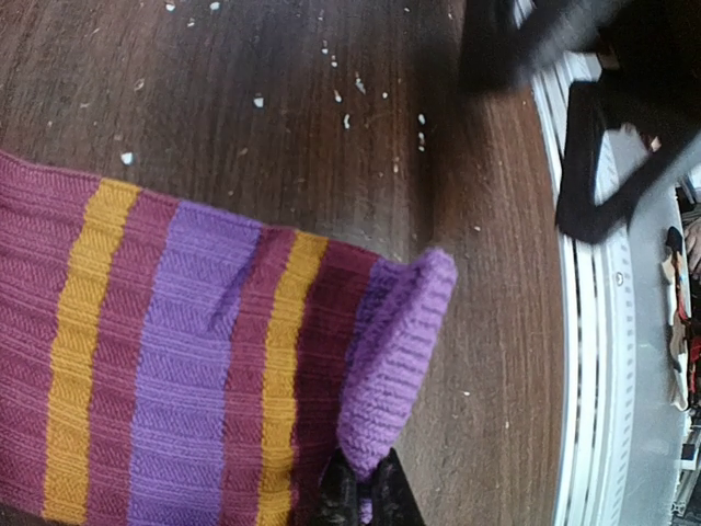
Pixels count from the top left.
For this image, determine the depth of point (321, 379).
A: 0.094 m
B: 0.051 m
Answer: A: 0.094 m
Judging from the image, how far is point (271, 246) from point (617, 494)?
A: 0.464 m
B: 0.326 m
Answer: B: 0.326 m
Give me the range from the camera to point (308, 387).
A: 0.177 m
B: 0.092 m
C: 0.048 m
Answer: B: 0.092 m
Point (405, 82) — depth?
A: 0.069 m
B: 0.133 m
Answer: B: 0.133 m
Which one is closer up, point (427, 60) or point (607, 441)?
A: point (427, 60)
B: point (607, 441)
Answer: A: point (427, 60)
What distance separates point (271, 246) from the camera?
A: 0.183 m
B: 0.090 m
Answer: B: 0.090 m
